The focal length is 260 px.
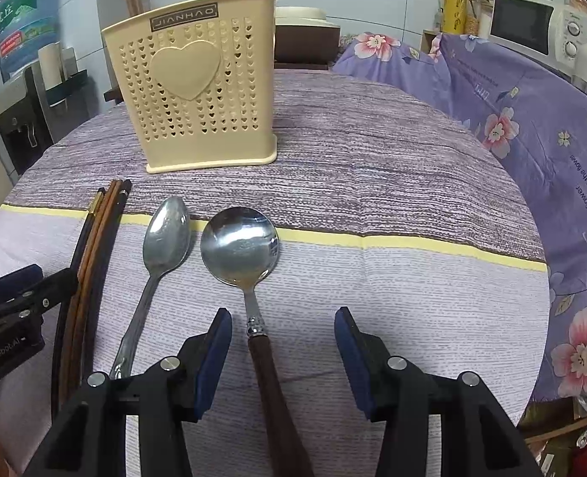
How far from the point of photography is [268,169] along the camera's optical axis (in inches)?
8.91

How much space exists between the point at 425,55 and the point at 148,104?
33.93 inches

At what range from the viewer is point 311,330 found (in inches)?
4.98

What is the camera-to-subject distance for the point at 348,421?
0.094 meters

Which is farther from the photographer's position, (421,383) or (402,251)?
(402,251)

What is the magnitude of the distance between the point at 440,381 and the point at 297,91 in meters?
0.443

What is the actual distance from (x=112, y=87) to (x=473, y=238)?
1150 mm

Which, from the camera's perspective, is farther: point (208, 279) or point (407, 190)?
point (407, 190)

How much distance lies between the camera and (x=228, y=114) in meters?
0.194

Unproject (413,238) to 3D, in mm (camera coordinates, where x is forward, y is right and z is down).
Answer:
(168, 84, 0)

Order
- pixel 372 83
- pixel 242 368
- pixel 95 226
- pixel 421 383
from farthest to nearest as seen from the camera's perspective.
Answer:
pixel 372 83 > pixel 95 226 > pixel 242 368 > pixel 421 383

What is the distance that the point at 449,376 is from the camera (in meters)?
0.105

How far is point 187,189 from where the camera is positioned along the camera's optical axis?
0.681ft

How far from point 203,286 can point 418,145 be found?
27.2 cm

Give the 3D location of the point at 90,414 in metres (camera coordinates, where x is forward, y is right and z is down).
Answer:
(0.042, -0.055, 0.047)

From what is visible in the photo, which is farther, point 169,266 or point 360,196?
point 360,196

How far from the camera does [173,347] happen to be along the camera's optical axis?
118 millimetres

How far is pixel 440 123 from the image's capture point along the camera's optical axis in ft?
1.091

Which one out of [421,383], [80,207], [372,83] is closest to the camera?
[421,383]

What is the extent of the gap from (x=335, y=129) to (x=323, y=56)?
541 millimetres

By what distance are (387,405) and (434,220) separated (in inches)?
6.16

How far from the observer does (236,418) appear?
3.74 inches

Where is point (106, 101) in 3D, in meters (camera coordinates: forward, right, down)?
(0.671, -0.676, -0.512)
